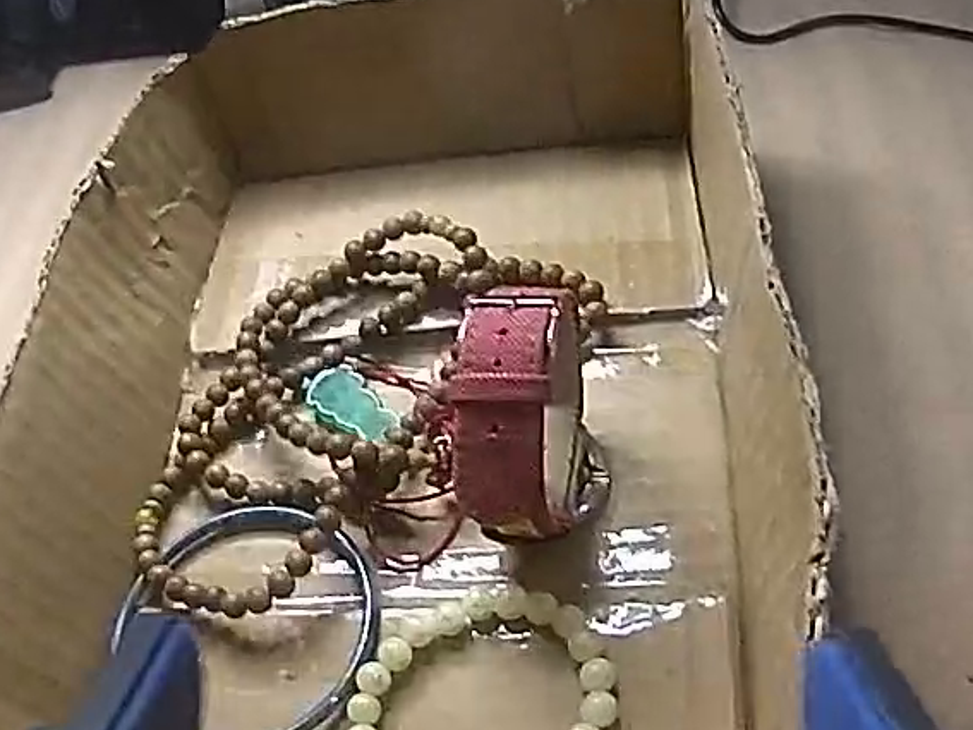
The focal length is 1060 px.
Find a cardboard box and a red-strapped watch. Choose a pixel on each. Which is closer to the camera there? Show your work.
Cardboard box: at (553, 114), depth: about 33.3 cm
Red-strapped watch: at (525, 462), depth: about 21.7 cm
Compare the depths: 21.7 < 33.3
Closer to the camera: red-strapped watch
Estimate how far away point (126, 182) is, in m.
0.297
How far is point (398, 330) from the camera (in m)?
0.299
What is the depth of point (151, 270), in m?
0.303
